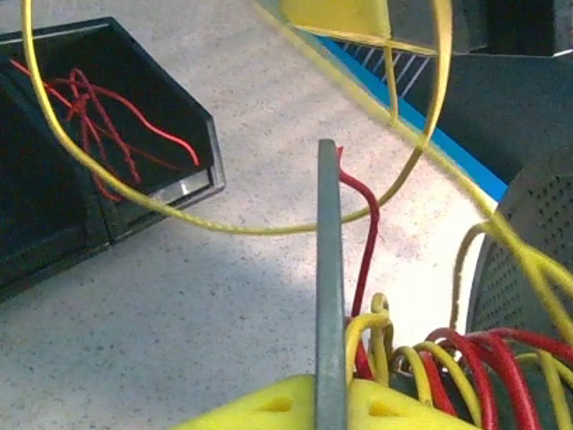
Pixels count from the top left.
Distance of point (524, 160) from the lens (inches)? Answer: 28.5in
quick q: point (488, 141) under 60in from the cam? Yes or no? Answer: yes
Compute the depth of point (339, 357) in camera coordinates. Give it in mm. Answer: 71mm
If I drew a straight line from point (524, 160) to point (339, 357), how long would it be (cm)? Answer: 73.3cm
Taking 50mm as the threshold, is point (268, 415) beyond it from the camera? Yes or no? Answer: yes
